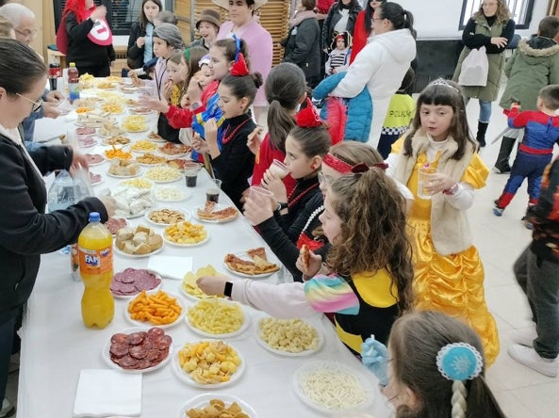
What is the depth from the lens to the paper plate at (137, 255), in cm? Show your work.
Opposite edges: (118, 254), (164, 246)
Real size across the line of sight ≈ 20.5 cm
Size in pixels = √((164 - 118)² + (254 - 246)²) = 47 px
Focal length ≈ 520 px
Distance = focal length · real size / size in pixels = 520 · 20.5 / 47 = 226.8 cm
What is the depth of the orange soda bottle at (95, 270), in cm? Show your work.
Opposite edges: (93, 212), (97, 329)
Real size across the line of sight ≈ 39.9 cm
Size in pixels = √((97 - 93)² + (329 - 212)²) = 117 px
Distance = focal length · real size / size in pixels = 520 · 39.9 / 117 = 177.3 cm
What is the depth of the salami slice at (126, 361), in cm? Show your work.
Opposite edges: (114, 361), (137, 361)
Real size across the line of sight ≈ 7.1 cm
Size in pixels = 137 - 114 = 23 px
Distance = focal length · real size / size in pixels = 520 · 7.1 / 23 = 160.5 cm
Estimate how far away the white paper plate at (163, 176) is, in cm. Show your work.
Opposite edges: (144, 175), (182, 175)
Real size across the line of sight ≈ 22.9 cm
Size in pixels = 182 - 144 = 38 px
Distance = focal length · real size / size in pixels = 520 · 22.9 / 38 = 313.4 cm
